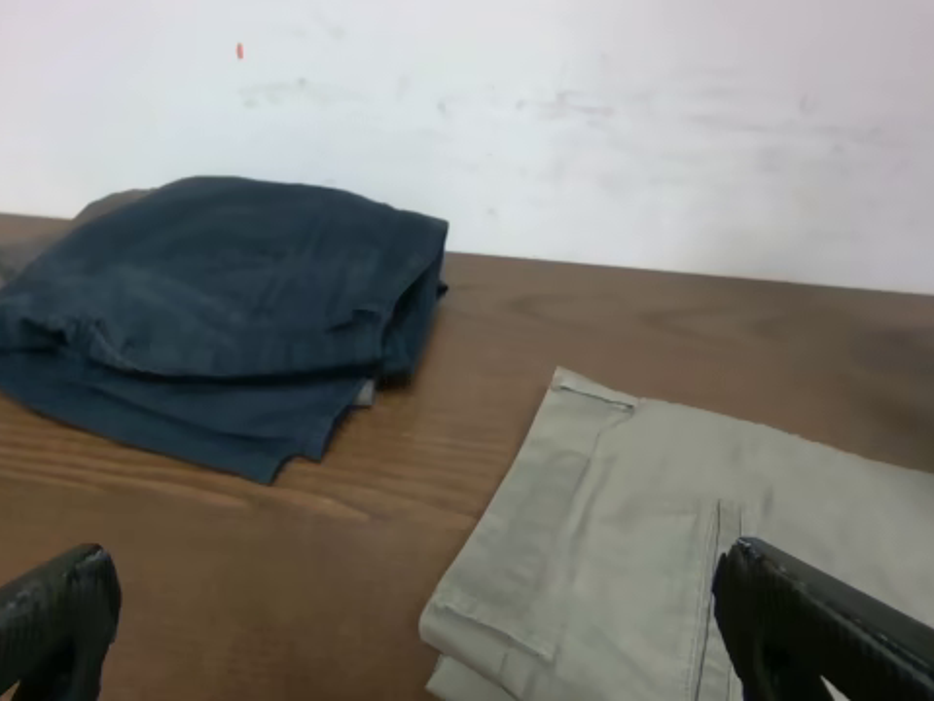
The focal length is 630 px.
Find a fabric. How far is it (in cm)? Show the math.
Location: (201, 324)
Opposite edges: (36, 260), (413, 368)
Apparent size = sqrt((413 - 36)**2 + (368 - 260)**2) = 392 px
Real size ~ 25.3 cm
Depth = focal length * real size / apparent size = 630 * 25.3 / 392 = 40.7 cm
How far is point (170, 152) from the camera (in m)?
0.593
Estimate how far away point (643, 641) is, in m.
0.271
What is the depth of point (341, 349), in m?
0.380
